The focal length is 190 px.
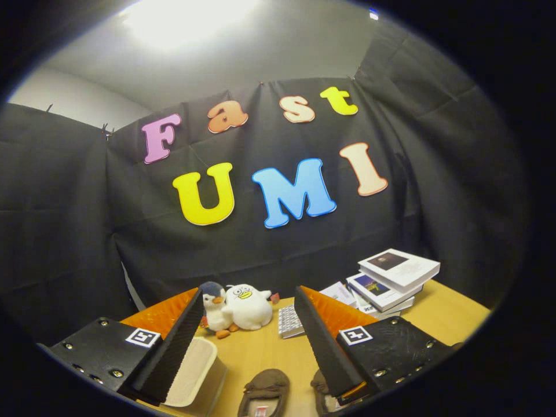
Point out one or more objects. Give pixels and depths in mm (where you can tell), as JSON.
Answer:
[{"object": "storage box", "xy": [195, 370]}, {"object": "tabletop", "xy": [273, 353], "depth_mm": 378}]

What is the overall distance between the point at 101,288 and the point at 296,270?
103.8cm

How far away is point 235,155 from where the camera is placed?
891mm

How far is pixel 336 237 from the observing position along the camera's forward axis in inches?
33.79

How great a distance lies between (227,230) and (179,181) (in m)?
0.385

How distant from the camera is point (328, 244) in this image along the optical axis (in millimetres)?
857

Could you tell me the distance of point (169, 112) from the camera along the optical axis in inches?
35.23

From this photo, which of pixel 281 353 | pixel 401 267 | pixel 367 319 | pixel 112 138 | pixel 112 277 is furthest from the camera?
pixel 112 138

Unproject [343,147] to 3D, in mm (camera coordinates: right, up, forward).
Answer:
(339, 350, 886)

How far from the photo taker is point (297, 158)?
88.5cm

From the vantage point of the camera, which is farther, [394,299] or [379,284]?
[379,284]

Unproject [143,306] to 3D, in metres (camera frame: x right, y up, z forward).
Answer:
(-0.818, -0.712, 0.811)

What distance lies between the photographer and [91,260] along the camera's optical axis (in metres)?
0.578

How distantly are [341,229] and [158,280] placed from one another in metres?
1.011

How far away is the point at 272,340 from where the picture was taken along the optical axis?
17.34 inches

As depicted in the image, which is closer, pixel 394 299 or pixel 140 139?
pixel 394 299

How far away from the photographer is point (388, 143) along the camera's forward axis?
2.825 feet

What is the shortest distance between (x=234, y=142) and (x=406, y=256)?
0.946m
